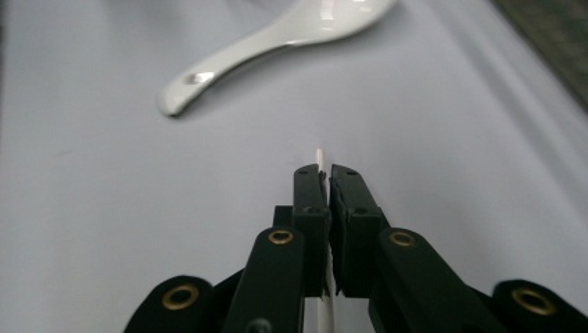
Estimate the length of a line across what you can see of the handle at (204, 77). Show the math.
Actual span: about 6.8 cm
Edges: (160, 107), (274, 31)
Apparent span = sqrt((274 - 160)^2 + (107 - 31)^2) = 137 px
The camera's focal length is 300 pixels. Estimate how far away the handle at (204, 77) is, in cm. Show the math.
Distance from the camera = focal length * actual span / apparent span = 300 * 6.8 / 137 = 14.9 cm
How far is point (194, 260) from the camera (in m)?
0.12
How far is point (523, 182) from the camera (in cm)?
12.5
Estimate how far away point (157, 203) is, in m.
0.13
